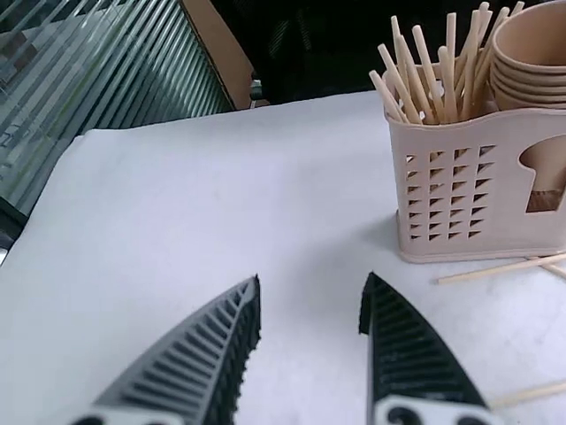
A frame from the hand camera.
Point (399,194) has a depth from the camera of 30.8 centimeters.
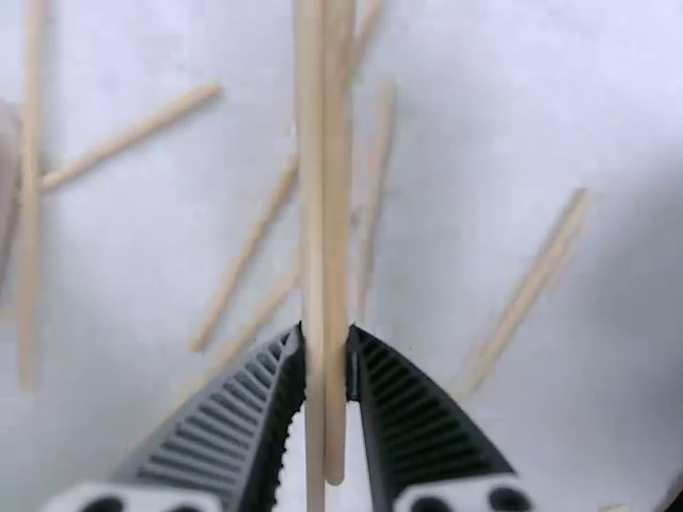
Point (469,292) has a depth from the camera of 18.8 centimeters.
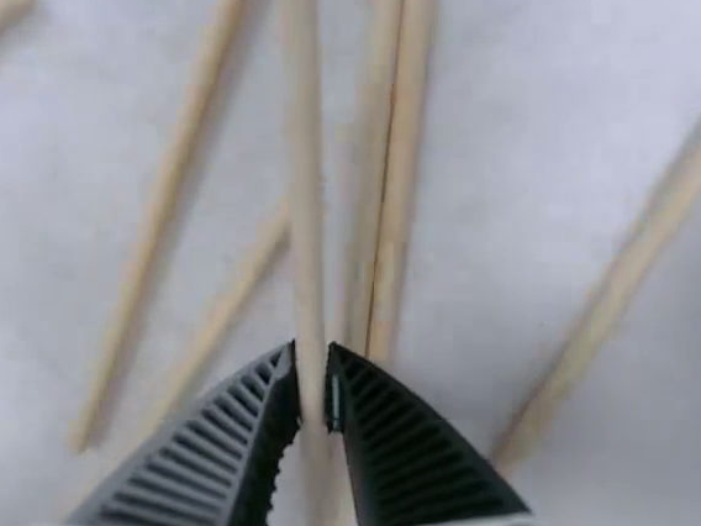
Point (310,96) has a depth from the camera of 11.1 centimeters.
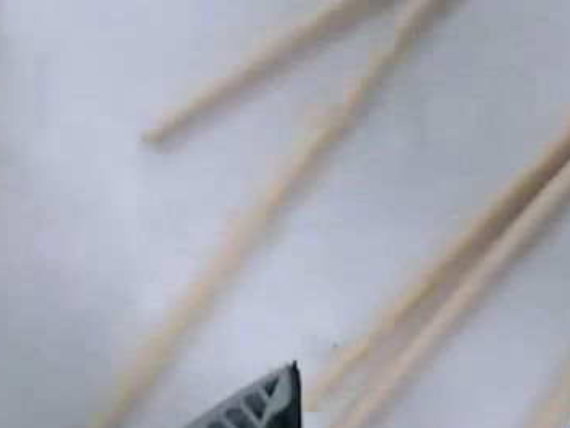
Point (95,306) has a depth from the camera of 20.3 centimeters.
